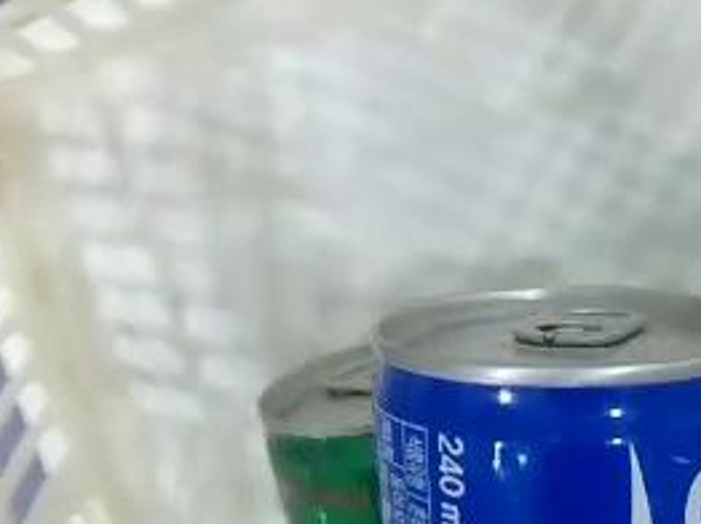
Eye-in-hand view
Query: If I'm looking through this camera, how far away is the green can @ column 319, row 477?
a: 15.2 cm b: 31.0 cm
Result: a
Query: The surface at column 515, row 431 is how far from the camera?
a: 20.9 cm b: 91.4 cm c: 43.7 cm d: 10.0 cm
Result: d
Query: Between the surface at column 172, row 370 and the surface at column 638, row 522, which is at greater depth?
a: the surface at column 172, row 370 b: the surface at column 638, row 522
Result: a
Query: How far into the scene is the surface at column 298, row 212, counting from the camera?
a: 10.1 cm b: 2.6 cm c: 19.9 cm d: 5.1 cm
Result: c
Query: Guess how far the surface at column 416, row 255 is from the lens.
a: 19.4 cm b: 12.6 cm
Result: a
